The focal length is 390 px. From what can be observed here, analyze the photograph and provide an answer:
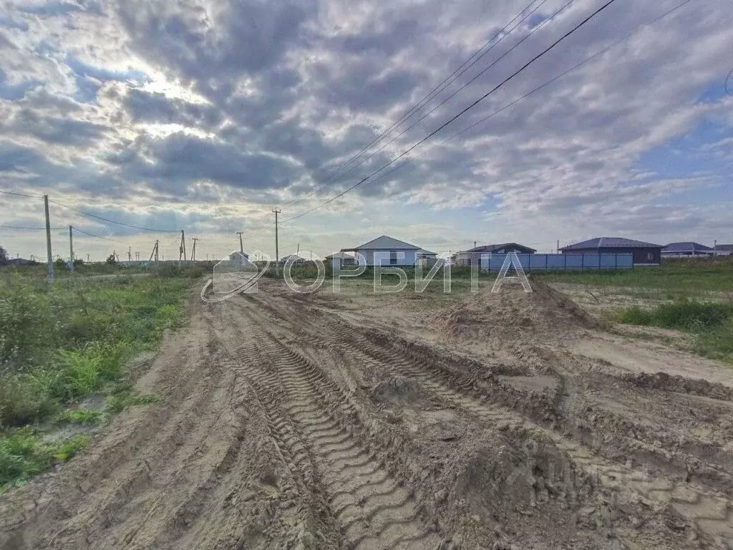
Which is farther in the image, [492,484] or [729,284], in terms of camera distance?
[729,284]

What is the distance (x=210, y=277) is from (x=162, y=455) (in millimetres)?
39889

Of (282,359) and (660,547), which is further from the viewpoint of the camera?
(282,359)

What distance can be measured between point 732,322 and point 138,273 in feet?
147

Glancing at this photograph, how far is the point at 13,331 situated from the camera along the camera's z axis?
6676mm

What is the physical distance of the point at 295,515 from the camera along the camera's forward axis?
270 cm

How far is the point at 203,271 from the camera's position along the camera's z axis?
5106 centimetres

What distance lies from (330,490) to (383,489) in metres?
0.42

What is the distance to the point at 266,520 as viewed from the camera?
264 cm

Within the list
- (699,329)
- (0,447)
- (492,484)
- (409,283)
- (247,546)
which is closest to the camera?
(247,546)

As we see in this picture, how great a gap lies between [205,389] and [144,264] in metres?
65.9

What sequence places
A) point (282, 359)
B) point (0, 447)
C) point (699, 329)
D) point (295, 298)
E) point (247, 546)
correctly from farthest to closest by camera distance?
point (295, 298) > point (699, 329) > point (282, 359) > point (0, 447) > point (247, 546)

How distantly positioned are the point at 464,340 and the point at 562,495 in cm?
550

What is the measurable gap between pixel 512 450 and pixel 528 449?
0.16 metres

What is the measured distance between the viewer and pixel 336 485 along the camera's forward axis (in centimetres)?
314

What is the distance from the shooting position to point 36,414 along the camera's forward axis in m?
4.67

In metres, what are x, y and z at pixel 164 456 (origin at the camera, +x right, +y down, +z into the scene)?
(-1.92, 1.72, 3.68)

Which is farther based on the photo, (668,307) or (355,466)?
(668,307)

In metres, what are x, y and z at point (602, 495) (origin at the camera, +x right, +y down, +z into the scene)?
(1.80, 1.68, 2.95)

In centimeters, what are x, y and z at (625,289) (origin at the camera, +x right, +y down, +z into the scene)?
(1302, 74, 1948)

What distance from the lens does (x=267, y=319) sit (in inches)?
483

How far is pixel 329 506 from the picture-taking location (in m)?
2.87

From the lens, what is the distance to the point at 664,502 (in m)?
2.90
